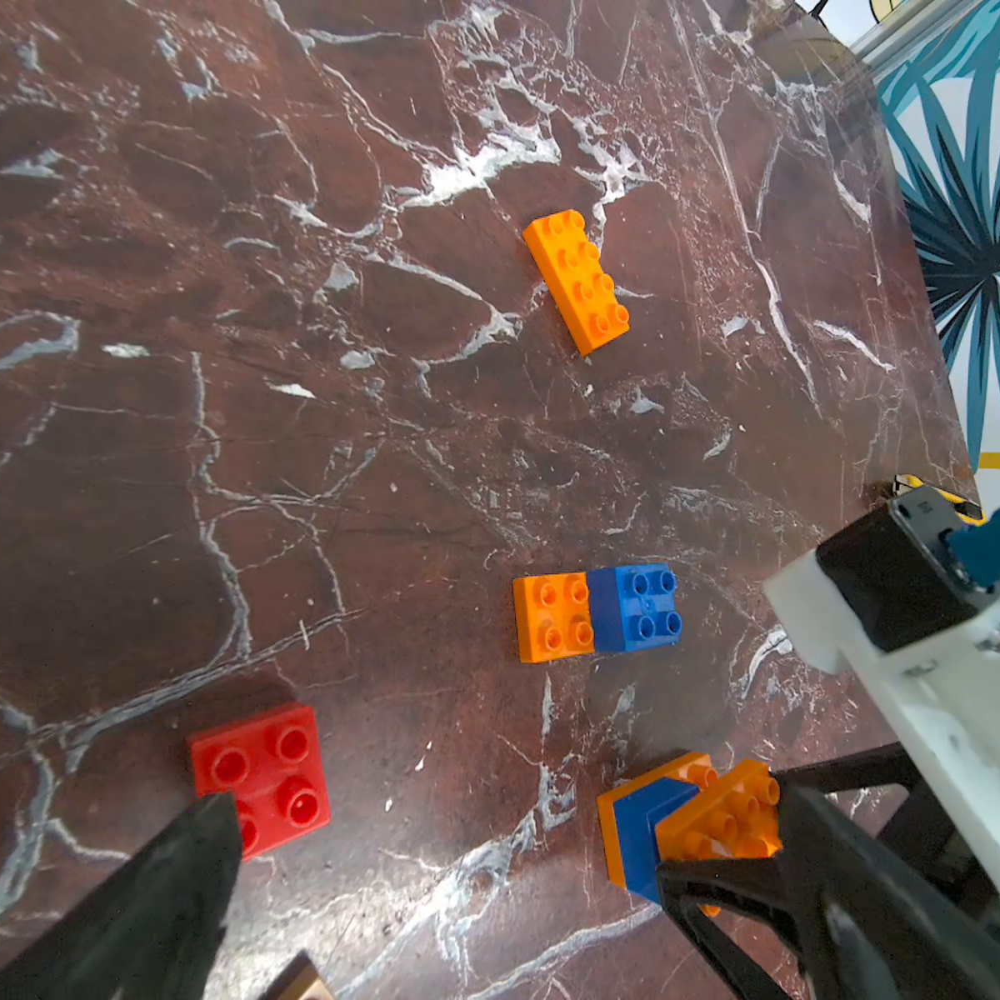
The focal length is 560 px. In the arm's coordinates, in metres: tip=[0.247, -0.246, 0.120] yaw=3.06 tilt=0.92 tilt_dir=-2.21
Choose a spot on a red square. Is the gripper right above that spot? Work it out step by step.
Red square: pixel (265, 770)
Going straight down, the gripper lands at: (314, 744)
Error right in the image ≈ -0.019 m
Error up in the image ≈ -0.004 m
Image right, in the arm's axes = (cos(yaw), sin(yaw)) = (cos(3.06), sin(3.06)) = (-0.997, 0.082)
Image up, in the arm's axes = (-sin(yaw), cos(yaw)) = (-0.082, -0.997)
Move = error right × image right + error up × image up = -0.019 × (-0.997, 0.082) + (-0.004) × (-0.082, -0.997) = (0.019, 0.002) m
Goal = tip + move = (0.247, -0.246) + (0.019, 0.002) = (0.266, -0.244) m
Distance to move = √(0.019² + 0.002²) = 0.019 m
Lined up (within 0.02 m)? 0.019 < 0.02, so yes
